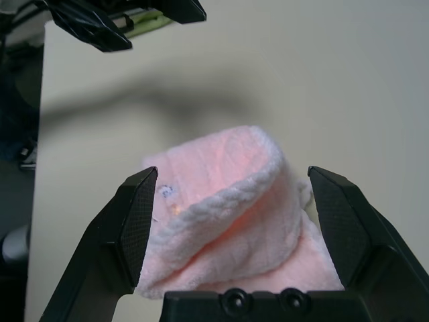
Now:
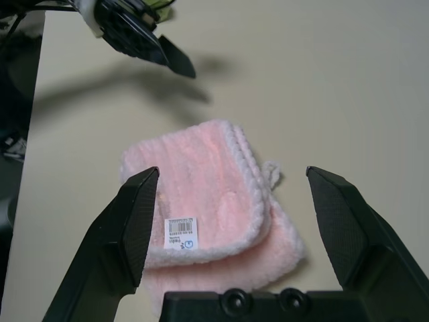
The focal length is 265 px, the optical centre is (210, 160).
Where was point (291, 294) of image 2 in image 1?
on the gripper
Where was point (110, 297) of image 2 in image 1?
on the gripper
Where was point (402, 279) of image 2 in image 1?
on the gripper
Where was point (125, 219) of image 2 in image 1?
on the gripper
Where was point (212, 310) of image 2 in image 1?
on the gripper
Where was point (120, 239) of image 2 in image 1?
on the gripper
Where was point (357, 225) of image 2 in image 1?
on the gripper
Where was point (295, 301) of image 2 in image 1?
on the gripper
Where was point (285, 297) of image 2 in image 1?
on the gripper
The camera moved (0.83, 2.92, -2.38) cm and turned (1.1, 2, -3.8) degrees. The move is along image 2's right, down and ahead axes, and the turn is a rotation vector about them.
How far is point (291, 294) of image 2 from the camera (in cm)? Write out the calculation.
Match in image 1: it moves with the camera, so can't triangulate
Estimated depth ≈ 6.3 cm
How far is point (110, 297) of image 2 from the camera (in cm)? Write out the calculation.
Match in image 1: it moves with the camera, so can't triangulate
Estimated depth ≈ 8.3 cm
